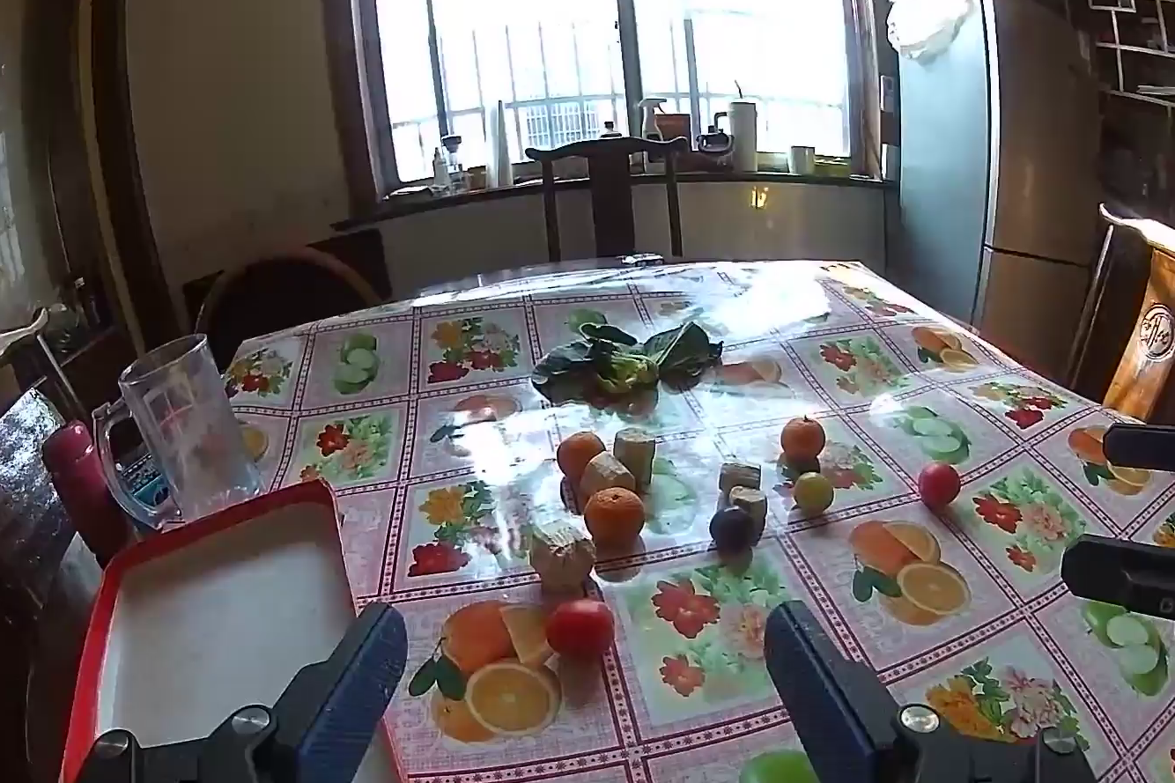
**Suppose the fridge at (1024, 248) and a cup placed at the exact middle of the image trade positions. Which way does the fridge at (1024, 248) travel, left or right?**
left

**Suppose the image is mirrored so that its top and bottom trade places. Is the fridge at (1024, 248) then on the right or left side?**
right

